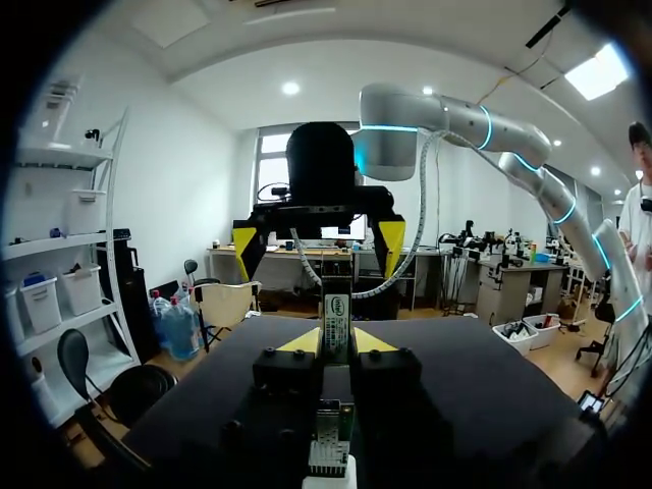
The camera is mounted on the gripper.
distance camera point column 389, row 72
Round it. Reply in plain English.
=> Along the camera's viewing axis, point column 389, row 72 is 1.5 metres out.
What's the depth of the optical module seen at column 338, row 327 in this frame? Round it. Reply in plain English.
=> Measured from the camera, the optical module seen at column 338, row 327 is 0.1 metres away.
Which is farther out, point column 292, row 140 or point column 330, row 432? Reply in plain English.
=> For point column 292, row 140 versus point column 330, row 432, the deeper object is point column 292, row 140.
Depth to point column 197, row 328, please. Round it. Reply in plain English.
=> The camera sees point column 197, row 328 at a depth of 1.4 metres.
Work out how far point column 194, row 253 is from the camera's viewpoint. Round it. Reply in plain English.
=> Point column 194, row 253 lies at roughly 2.2 metres from the camera.
